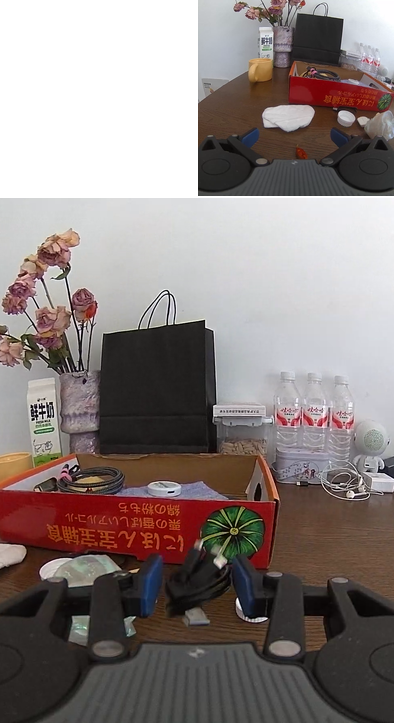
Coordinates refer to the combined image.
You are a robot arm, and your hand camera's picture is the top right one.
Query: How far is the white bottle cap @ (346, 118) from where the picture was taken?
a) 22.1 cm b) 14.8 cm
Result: a
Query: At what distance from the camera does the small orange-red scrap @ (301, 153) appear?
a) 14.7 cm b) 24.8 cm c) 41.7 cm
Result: a
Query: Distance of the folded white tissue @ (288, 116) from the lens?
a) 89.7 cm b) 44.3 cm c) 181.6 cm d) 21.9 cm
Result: d
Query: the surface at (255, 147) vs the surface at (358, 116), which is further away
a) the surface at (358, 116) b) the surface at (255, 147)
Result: a
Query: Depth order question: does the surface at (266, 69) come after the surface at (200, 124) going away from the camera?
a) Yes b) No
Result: a
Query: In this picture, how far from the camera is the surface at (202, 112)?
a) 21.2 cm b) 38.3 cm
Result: a
